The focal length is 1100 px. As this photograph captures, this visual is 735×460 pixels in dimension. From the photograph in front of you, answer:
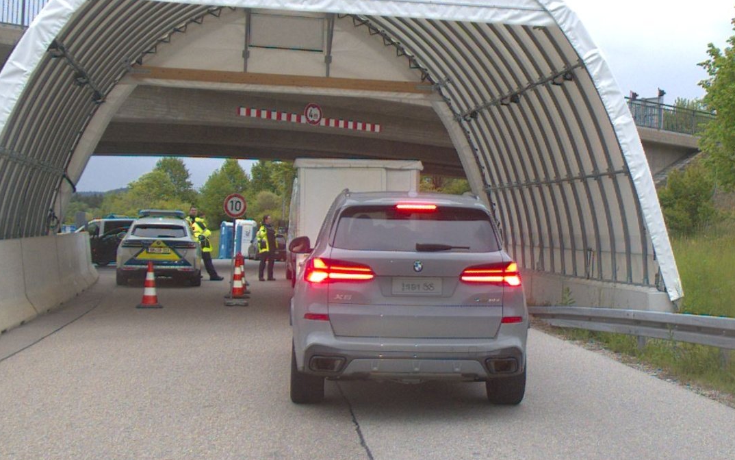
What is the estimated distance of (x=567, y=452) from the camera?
24.4 feet

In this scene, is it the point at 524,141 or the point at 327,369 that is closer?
the point at 327,369

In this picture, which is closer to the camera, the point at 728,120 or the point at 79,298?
the point at 79,298

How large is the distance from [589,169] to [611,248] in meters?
1.40

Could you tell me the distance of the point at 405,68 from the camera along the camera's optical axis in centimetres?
2640

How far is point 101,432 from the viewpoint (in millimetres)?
8093

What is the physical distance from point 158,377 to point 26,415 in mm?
2213

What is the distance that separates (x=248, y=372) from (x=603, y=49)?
8144 mm

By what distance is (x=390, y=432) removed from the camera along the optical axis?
821cm

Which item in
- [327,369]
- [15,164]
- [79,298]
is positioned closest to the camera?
[327,369]

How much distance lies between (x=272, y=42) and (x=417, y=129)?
16.9 meters

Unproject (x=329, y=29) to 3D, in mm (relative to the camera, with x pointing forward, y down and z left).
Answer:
(26105, -4488, 889)

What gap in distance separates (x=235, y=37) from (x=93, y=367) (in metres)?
15.3

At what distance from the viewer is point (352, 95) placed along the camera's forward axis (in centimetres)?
2626

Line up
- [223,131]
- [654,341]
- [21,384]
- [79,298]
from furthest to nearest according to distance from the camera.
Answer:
[223,131], [79,298], [654,341], [21,384]

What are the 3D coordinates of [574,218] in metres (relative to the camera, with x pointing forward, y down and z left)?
(20.95, -0.21, -3.96)

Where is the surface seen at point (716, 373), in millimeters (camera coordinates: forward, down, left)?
(11484, 1448, -3700)

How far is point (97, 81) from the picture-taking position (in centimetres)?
2277

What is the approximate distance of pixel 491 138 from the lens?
24.9 m

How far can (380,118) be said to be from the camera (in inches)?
1616

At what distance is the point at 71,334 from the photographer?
14.8 metres

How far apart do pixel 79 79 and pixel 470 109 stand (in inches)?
351

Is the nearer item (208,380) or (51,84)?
(208,380)
